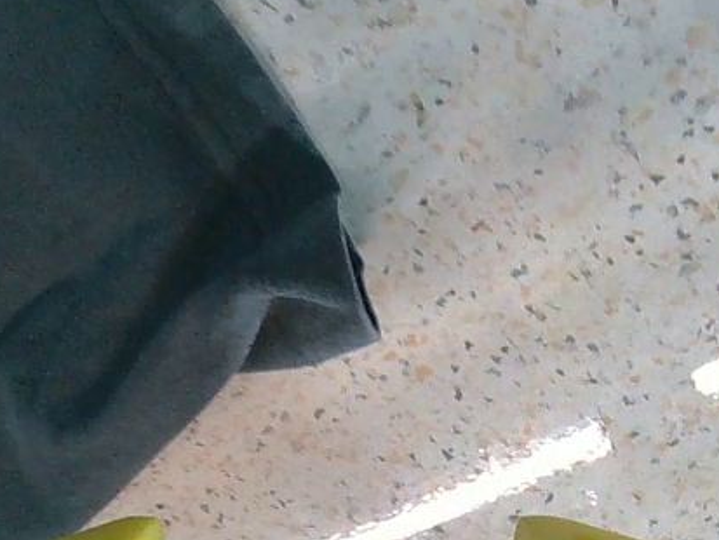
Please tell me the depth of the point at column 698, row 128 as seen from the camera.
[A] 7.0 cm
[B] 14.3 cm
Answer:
B
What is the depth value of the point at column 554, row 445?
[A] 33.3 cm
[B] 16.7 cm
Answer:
B
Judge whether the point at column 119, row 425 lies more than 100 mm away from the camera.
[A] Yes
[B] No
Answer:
A
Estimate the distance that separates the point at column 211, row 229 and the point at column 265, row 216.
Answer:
1.5 cm.
